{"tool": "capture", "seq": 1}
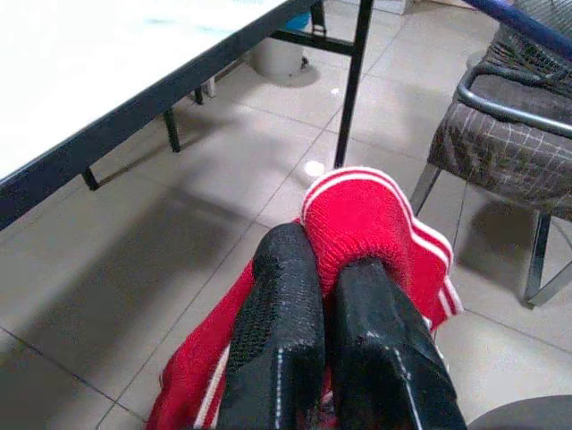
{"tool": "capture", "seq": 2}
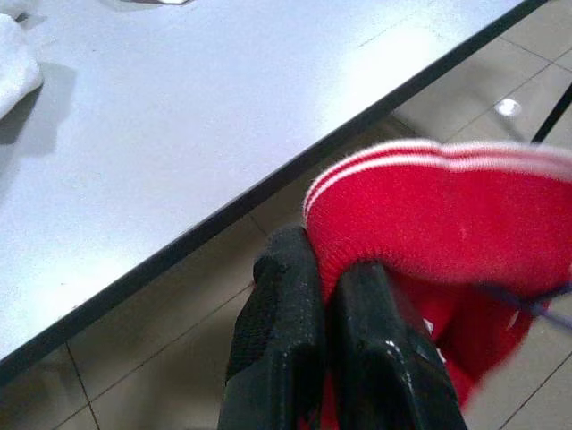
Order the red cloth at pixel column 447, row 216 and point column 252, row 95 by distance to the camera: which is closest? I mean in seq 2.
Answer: Out of the red cloth at pixel column 447, row 216 and point column 252, row 95, closest to the camera is the red cloth at pixel column 447, row 216.
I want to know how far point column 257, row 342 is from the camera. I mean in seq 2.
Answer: The estimated depth of point column 257, row 342 from the camera is 2.4 inches.
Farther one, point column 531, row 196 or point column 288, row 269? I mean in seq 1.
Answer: Measured from the camera, the farther of point column 531, row 196 and point column 288, row 269 is point column 531, row 196.
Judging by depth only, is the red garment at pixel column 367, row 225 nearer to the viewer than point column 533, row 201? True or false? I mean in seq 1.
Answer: True.
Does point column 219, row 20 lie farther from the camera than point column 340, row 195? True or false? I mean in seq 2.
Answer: True.
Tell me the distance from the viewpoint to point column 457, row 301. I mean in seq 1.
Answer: The camera is separated from point column 457, row 301 by 5.2 inches.
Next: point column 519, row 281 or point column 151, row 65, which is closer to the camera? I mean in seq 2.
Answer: Between point column 519, row 281 and point column 151, row 65, the one more in the foreground is point column 519, row 281.
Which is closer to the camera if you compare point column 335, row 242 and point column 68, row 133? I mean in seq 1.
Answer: In the comparison between point column 335, row 242 and point column 68, row 133, the closer to the camera is point column 335, row 242.
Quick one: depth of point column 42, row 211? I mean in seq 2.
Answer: Seen from the camera, point column 42, row 211 lies at a depth of 7.6 inches.
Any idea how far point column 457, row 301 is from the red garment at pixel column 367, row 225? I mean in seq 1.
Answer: The straight-line distance between point column 457, row 301 and the red garment at pixel column 367, row 225 is 3.1 inches.
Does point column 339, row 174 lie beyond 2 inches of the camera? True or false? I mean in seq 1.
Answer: True.
